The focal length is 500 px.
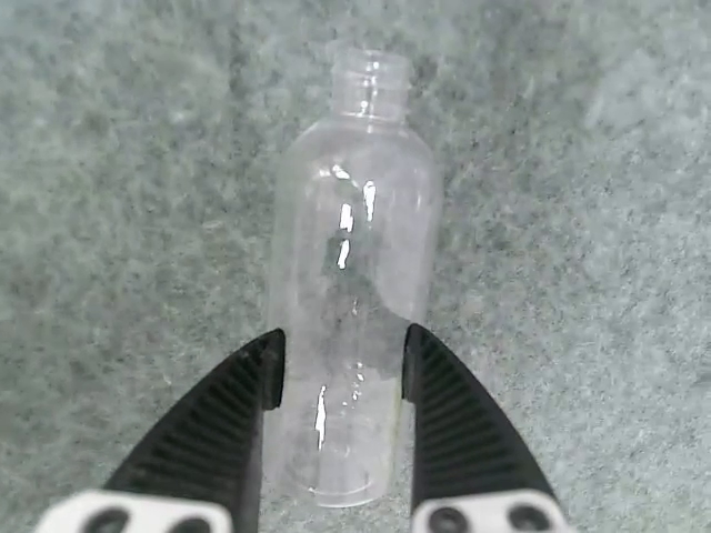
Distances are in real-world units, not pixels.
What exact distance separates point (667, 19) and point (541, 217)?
71mm

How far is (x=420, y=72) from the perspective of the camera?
0.148m

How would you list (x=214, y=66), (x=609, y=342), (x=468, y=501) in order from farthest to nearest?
(x=609, y=342) → (x=214, y=66) → (x=468, y=501)

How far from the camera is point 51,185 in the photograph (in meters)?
0.139

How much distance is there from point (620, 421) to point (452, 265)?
10.8 cm

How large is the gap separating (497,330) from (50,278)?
0.146m

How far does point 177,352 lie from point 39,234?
2.07 inches

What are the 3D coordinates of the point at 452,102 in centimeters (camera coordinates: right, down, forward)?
(2.7, -5.0, 15.3)

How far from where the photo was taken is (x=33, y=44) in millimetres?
127

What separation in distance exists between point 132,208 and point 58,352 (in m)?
0.052

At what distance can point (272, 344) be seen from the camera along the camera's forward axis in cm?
12.4

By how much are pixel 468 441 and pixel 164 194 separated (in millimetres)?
108

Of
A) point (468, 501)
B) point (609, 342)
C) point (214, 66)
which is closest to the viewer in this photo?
point (468, 501)

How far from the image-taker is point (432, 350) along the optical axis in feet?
0.410

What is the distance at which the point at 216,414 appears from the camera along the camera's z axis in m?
0.098

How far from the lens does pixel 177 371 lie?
0.165 metres

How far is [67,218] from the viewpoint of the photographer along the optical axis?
0.143 metres

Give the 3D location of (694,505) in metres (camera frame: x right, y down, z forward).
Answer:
(0.157, 0.113, 0.237)

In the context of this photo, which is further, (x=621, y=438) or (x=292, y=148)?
(x=621, y=438)

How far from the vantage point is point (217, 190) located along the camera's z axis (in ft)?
0.489

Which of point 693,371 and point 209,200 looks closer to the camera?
point 209,200

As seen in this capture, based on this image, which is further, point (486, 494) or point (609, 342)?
point (609, 342)

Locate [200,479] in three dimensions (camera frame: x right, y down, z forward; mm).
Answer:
(-28, 36, 85)
